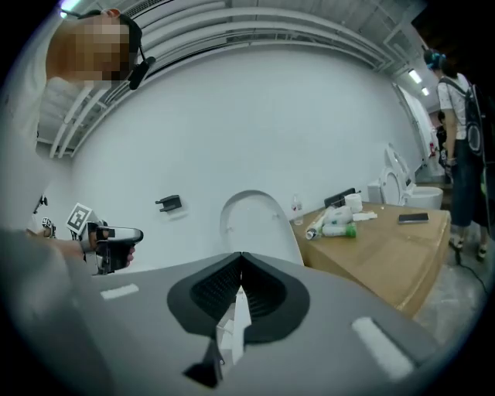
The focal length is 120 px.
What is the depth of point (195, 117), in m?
0.812
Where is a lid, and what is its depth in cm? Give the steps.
Location: (259, 224)
Edges: (220, 216), (291, 229)
Size in the image = √((291 − 220)² + (229 − 216)²) = 72 px
Physical size ≈ 37.2 cm
Distance from the camera = focal length × physical size / size in the image = 120 × 37.2 / 72 = 62.0 cm
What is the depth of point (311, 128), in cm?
81.8
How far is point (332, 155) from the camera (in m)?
0.824
